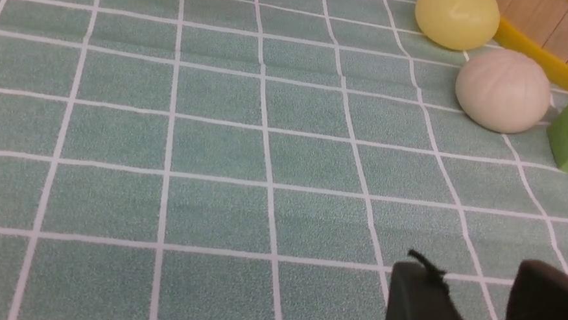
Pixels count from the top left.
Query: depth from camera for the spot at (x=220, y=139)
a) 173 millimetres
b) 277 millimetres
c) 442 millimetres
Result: b
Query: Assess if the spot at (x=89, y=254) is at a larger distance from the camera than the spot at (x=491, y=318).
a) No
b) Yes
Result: a
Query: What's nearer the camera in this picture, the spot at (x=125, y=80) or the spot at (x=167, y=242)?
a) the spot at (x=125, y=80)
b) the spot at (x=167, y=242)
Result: b
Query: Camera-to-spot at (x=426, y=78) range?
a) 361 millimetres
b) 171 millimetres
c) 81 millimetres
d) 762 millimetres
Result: a
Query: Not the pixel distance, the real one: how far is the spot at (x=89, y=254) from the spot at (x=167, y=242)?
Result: 30 millimetres.
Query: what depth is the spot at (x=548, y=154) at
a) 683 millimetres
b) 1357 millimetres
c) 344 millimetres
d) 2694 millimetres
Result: c
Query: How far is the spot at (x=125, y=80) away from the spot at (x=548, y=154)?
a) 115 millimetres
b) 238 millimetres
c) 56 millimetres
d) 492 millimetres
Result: b
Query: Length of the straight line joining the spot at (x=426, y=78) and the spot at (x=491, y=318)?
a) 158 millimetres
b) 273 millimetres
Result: a
